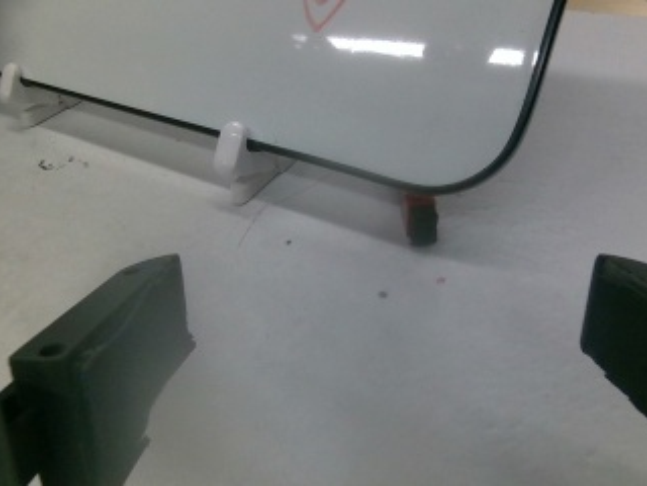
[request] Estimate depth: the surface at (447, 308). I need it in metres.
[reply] 0.151
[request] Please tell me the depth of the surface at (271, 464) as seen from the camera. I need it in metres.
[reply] 0.123
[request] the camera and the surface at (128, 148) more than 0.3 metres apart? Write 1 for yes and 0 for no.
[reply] 0
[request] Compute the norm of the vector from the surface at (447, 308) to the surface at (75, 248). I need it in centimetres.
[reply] 15.6
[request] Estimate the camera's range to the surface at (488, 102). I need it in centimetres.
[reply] 14.1
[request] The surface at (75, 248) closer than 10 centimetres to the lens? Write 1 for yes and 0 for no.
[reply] 0
